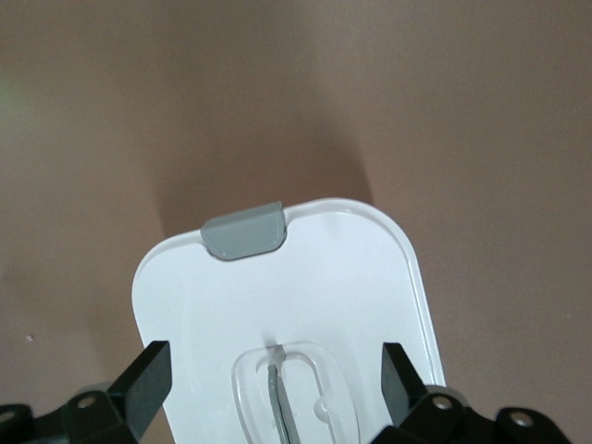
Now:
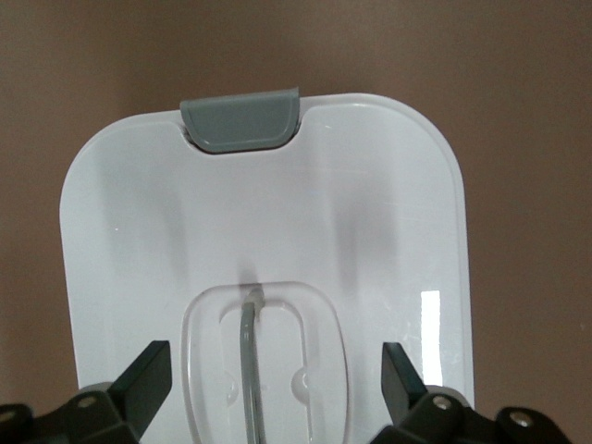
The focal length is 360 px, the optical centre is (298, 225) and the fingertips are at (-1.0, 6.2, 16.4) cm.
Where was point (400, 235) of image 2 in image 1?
[372, 301]
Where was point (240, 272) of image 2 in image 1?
[264, 338]
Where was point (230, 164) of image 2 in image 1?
[243, 266]
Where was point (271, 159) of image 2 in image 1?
[271, 259]
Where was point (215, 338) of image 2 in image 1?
[255, 384]
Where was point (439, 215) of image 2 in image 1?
[399, 284]
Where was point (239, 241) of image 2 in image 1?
[259, 318]
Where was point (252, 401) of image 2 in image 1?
[281, 424]
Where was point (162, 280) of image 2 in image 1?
[212, 349]
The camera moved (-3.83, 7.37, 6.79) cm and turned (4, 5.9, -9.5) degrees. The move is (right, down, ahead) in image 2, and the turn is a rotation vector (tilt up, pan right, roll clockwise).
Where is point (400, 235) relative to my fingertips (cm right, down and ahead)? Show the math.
Match in image 1: (372, 301)
Lens distortion: small
Without the rotation = (372, 301) rotated by (-4, -5.9, 9.5) degrees = (320, 335)
Parallax in y = 335 - 235 = 100 px
Pixels from centre = 335 - 225 = 110 px
Depth = (focal length · move down - pixels from centre · move ahead) / parallax = (360 · 7.37 - 110 · 6.79) / 100 = (2653.2 - 746.9) / 100 = 1906.3 / 100 = 19.1 cm
Right of the camera = (x - centre x) · depth / focal length = (400 - 298) · 19.1 / 360 = 5.4 cm
Down from the camera = (y - centre y) · depth / focal length = (235 - 225) · 19.1 / 360 = 0.5 cm
Offset = (right, down, depth) - fingertips = (5.4, 0.5, 19.1) - (-1.0, 6.2, 16.4) = (6.4, -5.7, 2.7) cm
If I closed now, would that point be between the fingertips? no
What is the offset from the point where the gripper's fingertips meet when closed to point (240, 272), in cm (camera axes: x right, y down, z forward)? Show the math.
Match in image 1: (264, 338)
Lens distortion: small
Without the rotation = (264, 338) rotated by (-4, -5.9, 9.5) degrees = (204, 358)
Parallax in y = 358 - 272 = 86 px
Pixels from centre = 358 - 225 = 133 px
Depth = (focal length · move down - pixels from centre · move ahead) / parallax = (360 · 7.37 - 133 · 6.79) / 86 = (2653.2 - 903.07) / 86 = 1750.13 / 86 = 20.4 cm
Right of the camera = (x - centre x) · depth / focal length = (240 - 298) · 20.4 / 360 = -3.3 cm
Down from the camera = (y - centre y) · depth / focal length = (272 - 225) · 20.4 / 360 = 2.7 cm
Offset = (right, down, depth) - fingertips = (-3.3, 2.7, 20.4) - (-1.0, 6.2, 16.4) = (-2.3, -3.5, 4.0) cm
If I closed now, would that point be between the fingertips? no
